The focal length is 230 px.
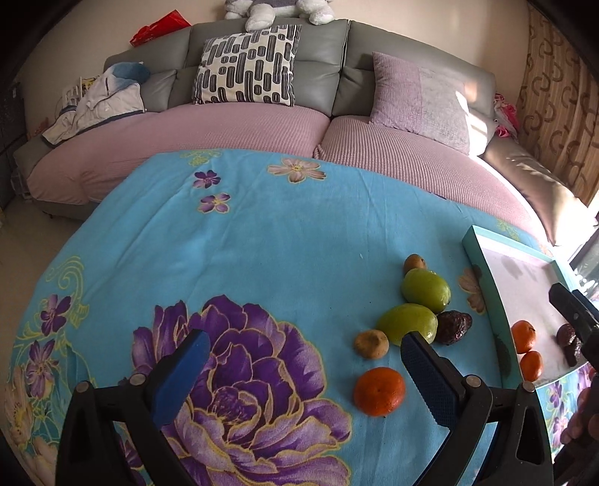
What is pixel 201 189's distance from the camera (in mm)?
274

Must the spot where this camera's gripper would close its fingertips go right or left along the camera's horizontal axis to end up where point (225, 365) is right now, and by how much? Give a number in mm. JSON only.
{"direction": "left", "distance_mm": 55}

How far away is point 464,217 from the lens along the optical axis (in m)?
0.321

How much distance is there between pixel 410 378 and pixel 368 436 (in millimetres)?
58

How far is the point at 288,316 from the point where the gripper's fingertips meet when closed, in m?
0.051

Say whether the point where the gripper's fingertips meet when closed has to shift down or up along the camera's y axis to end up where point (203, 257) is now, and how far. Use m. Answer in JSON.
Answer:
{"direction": "up", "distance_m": 0.041}

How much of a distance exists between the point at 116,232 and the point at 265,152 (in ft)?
0.884

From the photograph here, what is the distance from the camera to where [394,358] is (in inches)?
6.45

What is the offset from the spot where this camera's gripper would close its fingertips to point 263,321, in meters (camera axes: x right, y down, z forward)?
(-0.031, 0.010, 0.042)

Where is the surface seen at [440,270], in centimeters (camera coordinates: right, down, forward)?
(16.0, 0.8, 23.7)

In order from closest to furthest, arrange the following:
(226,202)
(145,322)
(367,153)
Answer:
1. (145,322)
2. (226,202)
3. (367,153)

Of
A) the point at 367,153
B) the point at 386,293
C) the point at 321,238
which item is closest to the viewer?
the point at 386,293

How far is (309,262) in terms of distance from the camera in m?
0.220

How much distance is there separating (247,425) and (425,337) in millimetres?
146

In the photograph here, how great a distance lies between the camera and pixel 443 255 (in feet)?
0.831

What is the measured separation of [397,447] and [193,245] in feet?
0.833

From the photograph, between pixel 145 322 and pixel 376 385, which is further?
pixel 145 322

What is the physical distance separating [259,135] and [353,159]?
0.698 feet

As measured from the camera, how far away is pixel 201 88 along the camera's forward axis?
22.89 inches

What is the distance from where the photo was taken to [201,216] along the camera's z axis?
0.242 m

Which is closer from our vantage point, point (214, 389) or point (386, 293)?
point (214, 389)

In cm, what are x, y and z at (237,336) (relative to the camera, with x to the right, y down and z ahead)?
(-4.9, 5.4, 16.0)

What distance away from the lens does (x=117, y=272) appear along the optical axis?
17.5cm

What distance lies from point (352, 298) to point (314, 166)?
0.789 ft

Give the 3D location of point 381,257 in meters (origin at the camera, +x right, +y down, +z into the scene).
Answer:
(0.084, -0.007, 0.237)

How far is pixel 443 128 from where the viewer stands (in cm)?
56.3

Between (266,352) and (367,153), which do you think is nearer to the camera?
(266,352)
